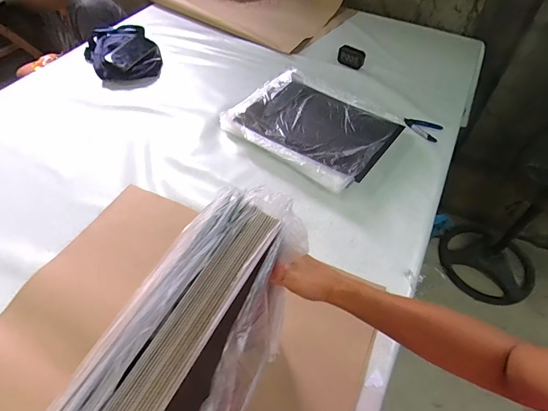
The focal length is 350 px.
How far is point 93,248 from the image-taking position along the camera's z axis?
0.704 m

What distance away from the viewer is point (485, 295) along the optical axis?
5.463 feet

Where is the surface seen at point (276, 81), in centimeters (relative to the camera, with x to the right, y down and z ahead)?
(0.8, -36.4, 101.6)

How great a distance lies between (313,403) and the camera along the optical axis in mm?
553

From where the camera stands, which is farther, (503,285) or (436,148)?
(503,285)

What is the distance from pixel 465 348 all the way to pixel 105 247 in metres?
0.648

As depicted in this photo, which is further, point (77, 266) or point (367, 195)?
point (367, 195)

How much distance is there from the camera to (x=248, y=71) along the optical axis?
3.636 feet

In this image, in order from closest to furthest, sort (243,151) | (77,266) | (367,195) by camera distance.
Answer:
(77,266), (367,195), (243,151)

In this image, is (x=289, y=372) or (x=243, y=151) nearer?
(x=289, y=372)

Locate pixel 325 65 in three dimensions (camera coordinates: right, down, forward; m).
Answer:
(0.181, -0.496, 1.225)

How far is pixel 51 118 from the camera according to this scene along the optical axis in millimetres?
1030

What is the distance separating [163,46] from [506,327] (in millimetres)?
1953

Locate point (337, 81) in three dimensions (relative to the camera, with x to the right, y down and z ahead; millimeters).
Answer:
(224, -436, 1209)

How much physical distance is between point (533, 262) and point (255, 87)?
1602mm

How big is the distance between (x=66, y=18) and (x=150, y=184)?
1.126 m

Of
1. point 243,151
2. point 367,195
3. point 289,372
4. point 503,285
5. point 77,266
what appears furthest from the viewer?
point 503,285

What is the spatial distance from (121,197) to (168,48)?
74.9 cm

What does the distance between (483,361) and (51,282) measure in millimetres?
707

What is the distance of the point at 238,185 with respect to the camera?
843mm

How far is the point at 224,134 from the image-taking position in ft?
3.135

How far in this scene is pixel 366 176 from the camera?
828 millimetres

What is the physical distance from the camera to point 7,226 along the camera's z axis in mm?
780
